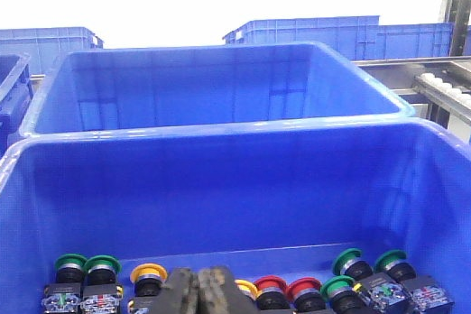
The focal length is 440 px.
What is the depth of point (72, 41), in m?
1.247
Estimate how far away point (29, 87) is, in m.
0.642
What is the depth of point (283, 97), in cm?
73.1
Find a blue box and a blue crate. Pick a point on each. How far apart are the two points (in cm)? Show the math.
Blue box: at (263, 201), depth ~ 48.2 cm
Blue crate: at (130, 88), depth ~ 69.2 cm
Offset in the image plane ~ 24.6 cm
Depth offset = 69.2 - 48.2 = 21.0 cm
Straight-line distance = sqrt(offset in the image plane**2 + depth offset**2) = sqrt(24.6**2 + 21.0**2) = 32.3 cm
